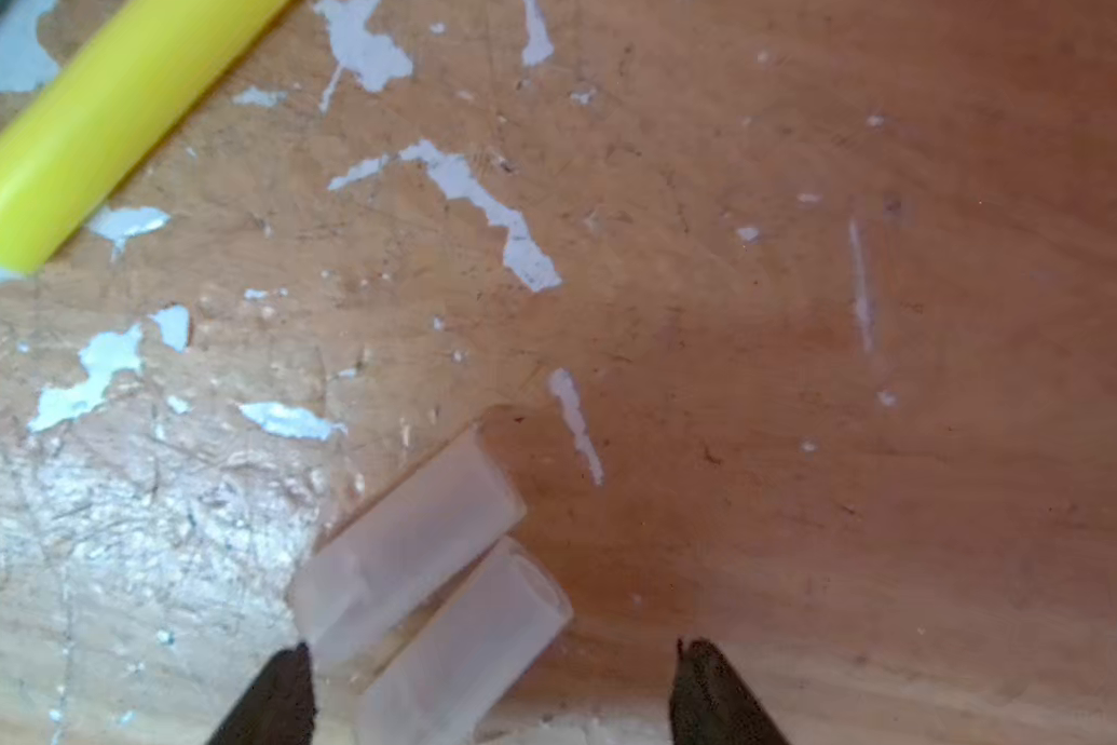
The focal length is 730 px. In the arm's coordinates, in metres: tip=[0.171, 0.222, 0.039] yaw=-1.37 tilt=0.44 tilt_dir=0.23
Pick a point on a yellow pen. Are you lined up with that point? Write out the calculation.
Yellow pen: pixel (41, 177)
Spot straight below the gripper: (490, 604)
Offset right in the image ~ -0.063 m
Offset up in the image ~ 0.062 m
Image right, in the arm's axes = (cos(yaw), sin(yaw)) = (cos(-1.37), sin(-1.37)) = (0.199, -0.980)
Image up, in the arm's axes = (-sin(yaw), cos(yaw)) = (0.980, 0.199)
Move = offset right * image right + offset up * image up = -0.063 * (0.199, -0.980) + 0.062 * (0.980, 0.199) = (0.048, 0.074) m
New position = tip + move = (0.171, 0.222) + (0.048, 0.074) = (0.219, 0.296) m
Length of the move = sqrt(0.048**2 + 0.074**2) = 0.088 m
Lined up (within 0.02 m)? 0.088 >= 0.02, so no
